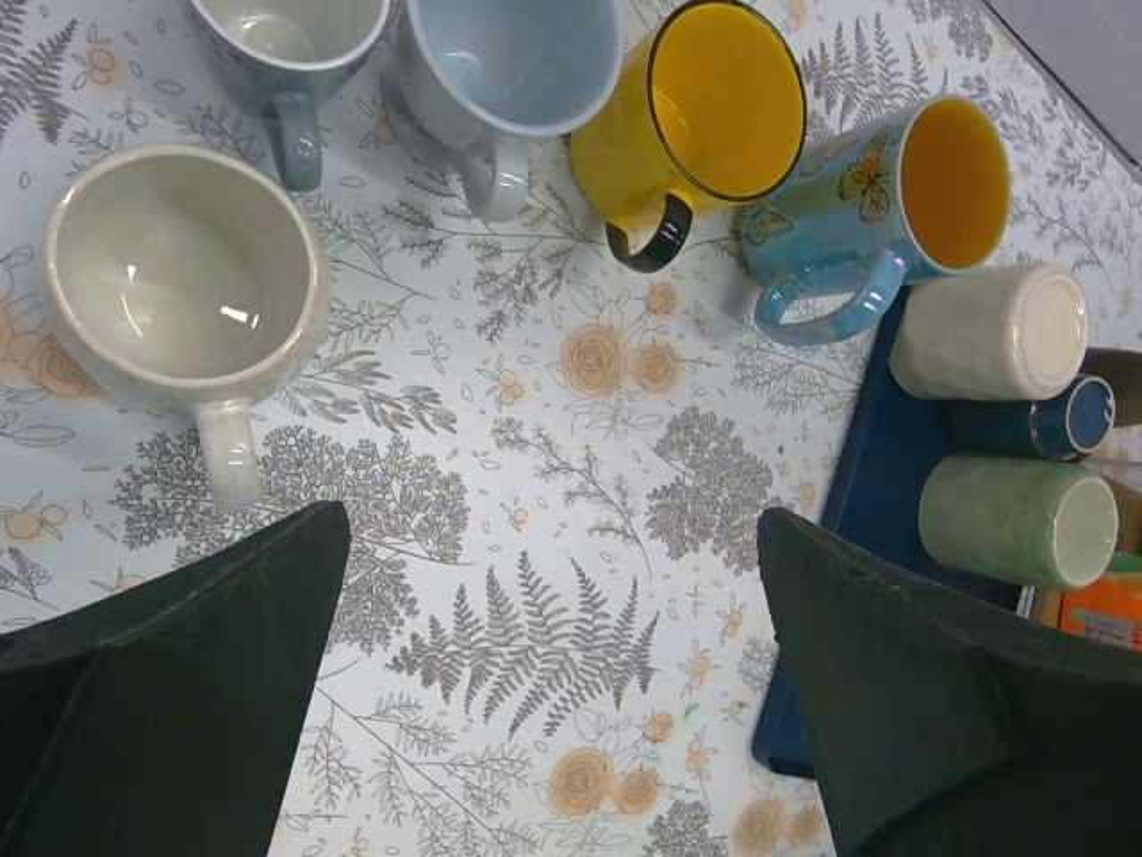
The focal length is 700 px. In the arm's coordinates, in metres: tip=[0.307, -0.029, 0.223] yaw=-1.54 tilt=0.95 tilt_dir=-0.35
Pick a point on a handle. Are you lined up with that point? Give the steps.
Handle: pixel (223, 420)
Going straight down, the gripper lands at: (356, 465)
Error right in the image ≈ -0.059 m
Error up in the image ≈ 0.021 m
Image right, in the arm's axes = (cos(yaw), sin(yaw)) = (cos(-1.54), sin(-1.54)) = (0.031, -1.000)
Image up, in the arm's axes = (-sin(yaw), cos(yaw)) = (1.000, 0.031)
Move = error right · image right + error up · image up = -0.059 · (0.031, -1.000) + 0.021 · (1.000, 0.031) = (0.019, 0.060) m
Goal = tip + move = (0.307, -0.029) + (0.019, 0.060) = (0.326, 0.031) m
Distance to move = √(0.019² + 0.060²) = 0.063 m
Lined up (within 0.02 m)? 0.063 ≥ 0.02, so no
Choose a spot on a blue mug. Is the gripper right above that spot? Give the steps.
Blue mug: pixel (898, 200)
Going straight down, the gripper lands at: (356, 465)
Error right in the image ≈ 0.215 m
Error up in the image ≈ 0.122 m
Image right, in the arm's axes = (cos(yaw), sin(yaw)) = (cos(-1.54), sin(-1.54)) = (0.031, -1.000)
Image up, in the arm's axes = (-sin(yaw), cos(yaw)) = (1.000, 0.031)
Move = error right · image right + error up · image up = 0.215 · (0.031, -1.000) + 0.122 · (1.000, 0.031) = (0.129, -0.211) m
Goal = tip + move = (0.307, -0.029) + (0.129, -0.211) = (0.436, -0.240) m
Distance to move = √(0.129² + (-0.211)²) = 0.247 m
Lined up (within 0.02 m)? 0.247 ≥ 0.02, so no
